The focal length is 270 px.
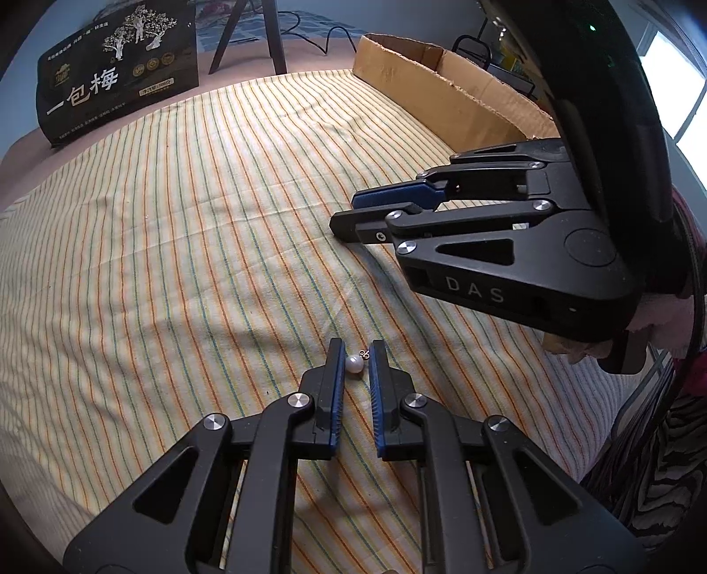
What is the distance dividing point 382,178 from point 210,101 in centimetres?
20.2

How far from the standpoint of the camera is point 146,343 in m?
0.101

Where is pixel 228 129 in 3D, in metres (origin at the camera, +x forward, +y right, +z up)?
(0.187, -0.106, 0.126)

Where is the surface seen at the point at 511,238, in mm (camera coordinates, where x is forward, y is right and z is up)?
(71, 47, 12)

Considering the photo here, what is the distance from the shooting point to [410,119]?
240 millimetres

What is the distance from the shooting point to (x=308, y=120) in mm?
209

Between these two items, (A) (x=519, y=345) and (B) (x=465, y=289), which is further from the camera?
(A) (x=519, y=345)

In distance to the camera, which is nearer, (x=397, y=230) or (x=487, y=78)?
(x=397, y=230)

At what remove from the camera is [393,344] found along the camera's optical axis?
127mm

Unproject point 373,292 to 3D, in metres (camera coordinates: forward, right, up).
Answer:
(0.138, 0.010, -0.007)

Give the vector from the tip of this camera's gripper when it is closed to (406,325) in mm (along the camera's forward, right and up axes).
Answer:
(3, 26, 12)

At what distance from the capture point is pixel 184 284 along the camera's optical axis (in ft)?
0.392

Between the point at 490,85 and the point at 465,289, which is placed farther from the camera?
the point at 490,85

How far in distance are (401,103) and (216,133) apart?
192 mm

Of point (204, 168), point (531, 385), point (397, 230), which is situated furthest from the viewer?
point (204, 168)

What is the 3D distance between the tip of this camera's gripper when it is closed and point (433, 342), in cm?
4.0

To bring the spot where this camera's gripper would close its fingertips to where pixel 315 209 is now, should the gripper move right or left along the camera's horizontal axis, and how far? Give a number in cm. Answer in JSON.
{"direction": "left", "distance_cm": 2.3}

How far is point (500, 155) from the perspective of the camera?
4.64 inches

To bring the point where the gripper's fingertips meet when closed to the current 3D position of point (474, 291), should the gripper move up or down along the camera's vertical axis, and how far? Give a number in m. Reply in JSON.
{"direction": "up", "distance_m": 0.031}

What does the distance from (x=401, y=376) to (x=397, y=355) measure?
3.0 centimetres

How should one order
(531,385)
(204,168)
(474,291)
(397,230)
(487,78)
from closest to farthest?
(474,291), (397,230), (531,385), (204,168), (487,78)

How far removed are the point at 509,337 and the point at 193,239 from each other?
19.2 cm

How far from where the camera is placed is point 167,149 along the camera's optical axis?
0.165 m

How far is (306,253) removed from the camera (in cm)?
14.1

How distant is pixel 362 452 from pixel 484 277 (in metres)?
0.088

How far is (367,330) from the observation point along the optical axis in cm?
12.8

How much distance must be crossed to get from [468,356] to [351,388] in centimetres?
6.4
